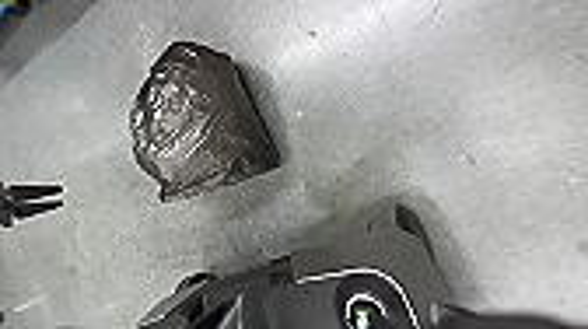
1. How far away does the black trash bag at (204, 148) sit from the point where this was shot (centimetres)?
Around 64.7 centimetres.
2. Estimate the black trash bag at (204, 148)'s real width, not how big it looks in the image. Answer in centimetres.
Around 26.6 centimetres.
